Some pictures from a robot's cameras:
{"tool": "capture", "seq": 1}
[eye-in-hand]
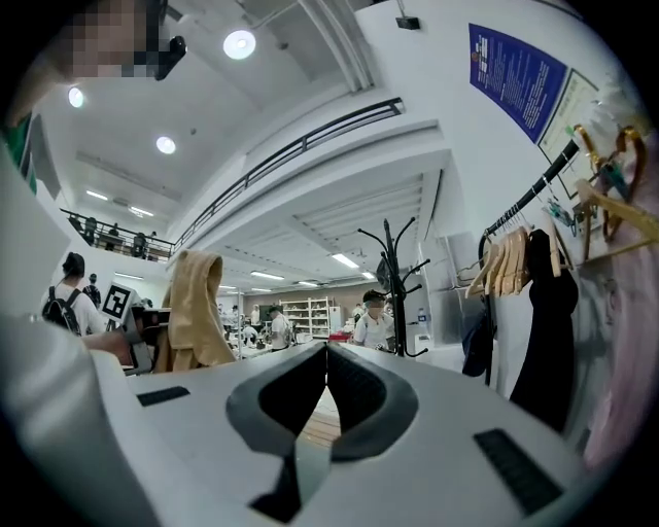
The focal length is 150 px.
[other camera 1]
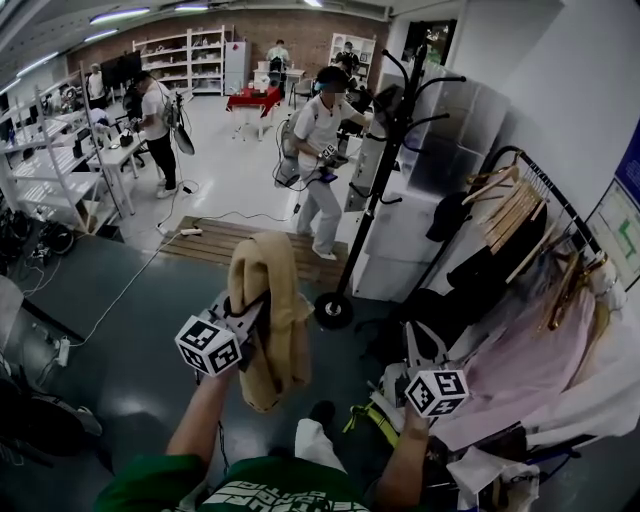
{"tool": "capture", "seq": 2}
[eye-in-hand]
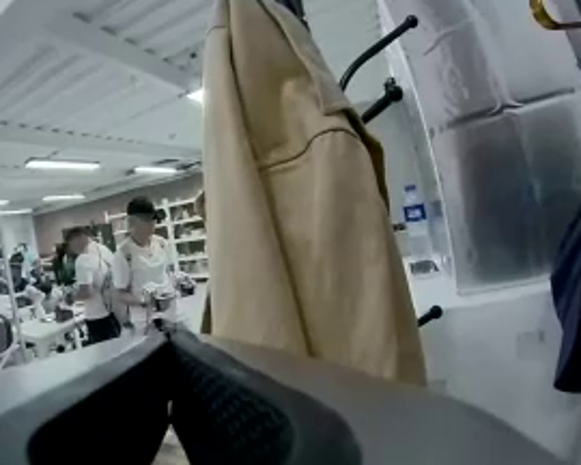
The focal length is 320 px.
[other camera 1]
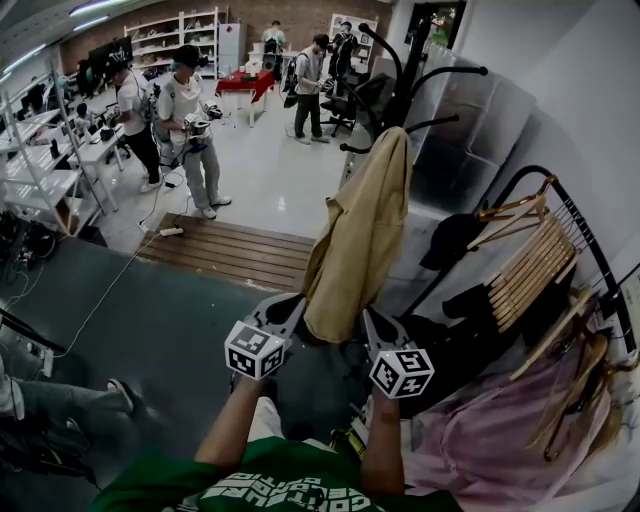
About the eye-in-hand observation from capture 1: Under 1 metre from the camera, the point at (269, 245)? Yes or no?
no

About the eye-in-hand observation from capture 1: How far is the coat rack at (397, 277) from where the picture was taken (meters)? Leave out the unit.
0.74

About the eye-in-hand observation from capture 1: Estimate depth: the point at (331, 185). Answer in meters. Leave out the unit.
1.33

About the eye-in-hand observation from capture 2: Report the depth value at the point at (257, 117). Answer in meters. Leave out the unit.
0.24

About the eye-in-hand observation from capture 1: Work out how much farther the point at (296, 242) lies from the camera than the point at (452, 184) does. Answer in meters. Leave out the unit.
2.05

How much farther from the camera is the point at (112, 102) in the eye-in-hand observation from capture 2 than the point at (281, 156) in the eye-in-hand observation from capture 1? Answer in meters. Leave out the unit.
0.69

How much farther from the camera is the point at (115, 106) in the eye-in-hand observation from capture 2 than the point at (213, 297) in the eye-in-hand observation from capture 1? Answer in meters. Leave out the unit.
2.64

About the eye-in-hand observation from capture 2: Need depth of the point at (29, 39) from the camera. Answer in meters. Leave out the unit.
1.10

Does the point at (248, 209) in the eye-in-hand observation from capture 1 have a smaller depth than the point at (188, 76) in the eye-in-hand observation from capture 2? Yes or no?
yes

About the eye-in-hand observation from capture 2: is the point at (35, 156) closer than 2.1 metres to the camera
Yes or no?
no

